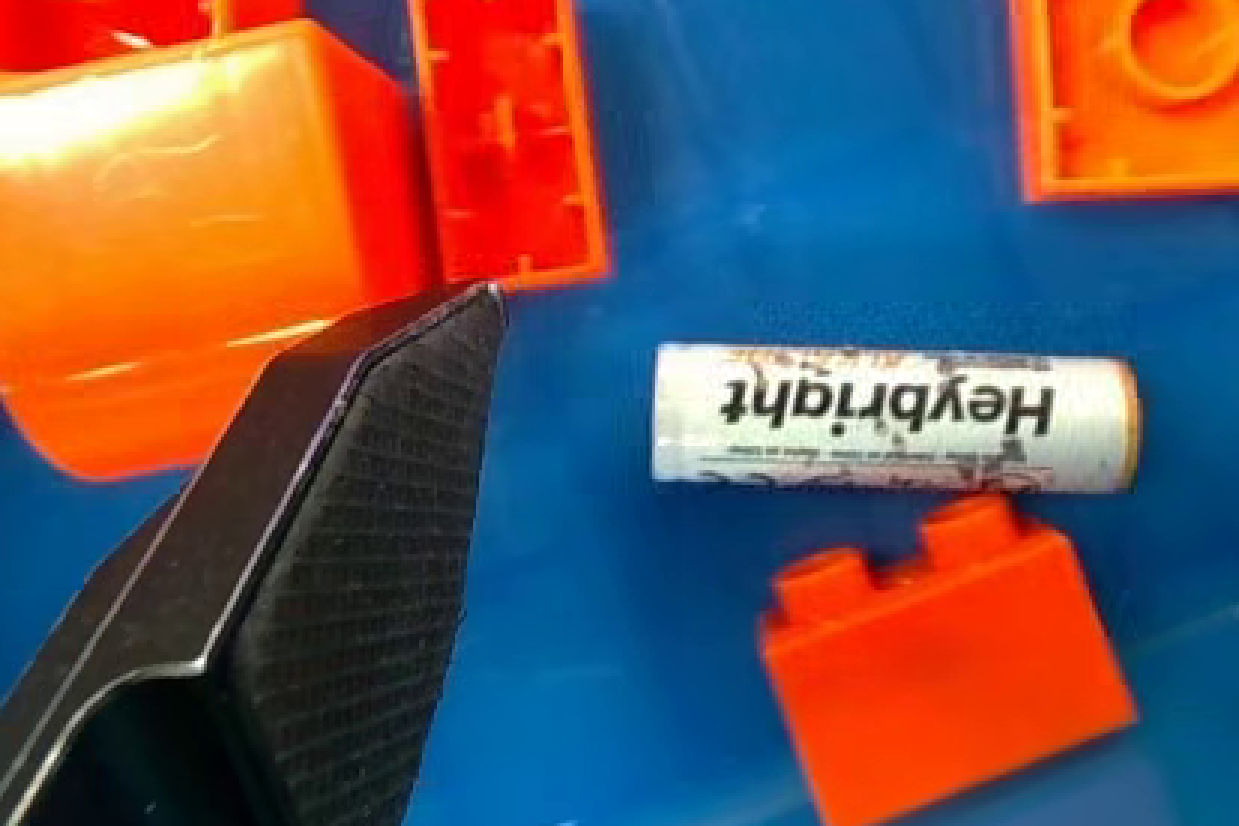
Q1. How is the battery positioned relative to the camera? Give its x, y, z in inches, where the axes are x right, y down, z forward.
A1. 0.0, 0.6, 4.6

